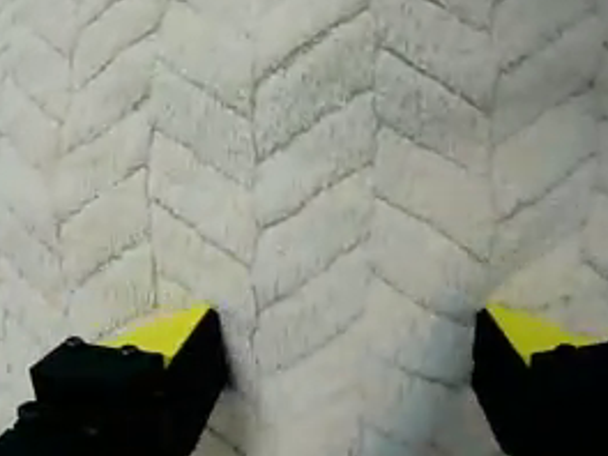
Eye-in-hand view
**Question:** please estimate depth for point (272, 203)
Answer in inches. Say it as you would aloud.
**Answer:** four inches

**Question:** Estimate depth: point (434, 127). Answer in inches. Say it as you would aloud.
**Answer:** four inches

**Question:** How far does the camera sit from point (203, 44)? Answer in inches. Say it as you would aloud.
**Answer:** four inches

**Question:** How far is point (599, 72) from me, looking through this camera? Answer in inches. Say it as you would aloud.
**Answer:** four inches

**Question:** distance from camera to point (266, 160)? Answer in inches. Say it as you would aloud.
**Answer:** four inches

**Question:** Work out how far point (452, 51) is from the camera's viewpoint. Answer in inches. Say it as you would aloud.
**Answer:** four inches

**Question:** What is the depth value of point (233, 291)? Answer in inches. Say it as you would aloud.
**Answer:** four inches

